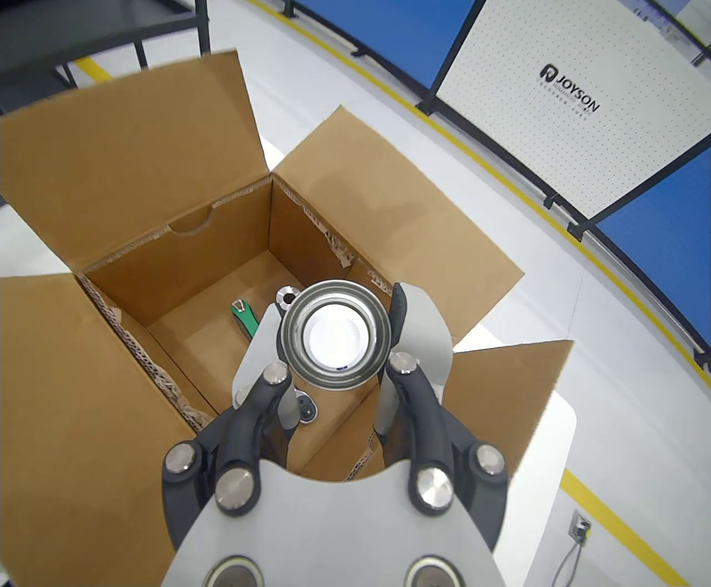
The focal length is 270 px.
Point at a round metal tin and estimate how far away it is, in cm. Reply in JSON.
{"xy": [334, 327], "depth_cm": 9.5}
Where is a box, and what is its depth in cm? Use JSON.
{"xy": [144, 178], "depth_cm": 23.7}
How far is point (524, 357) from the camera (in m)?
0.215
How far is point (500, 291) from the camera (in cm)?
30.4
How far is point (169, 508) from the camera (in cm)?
6.1
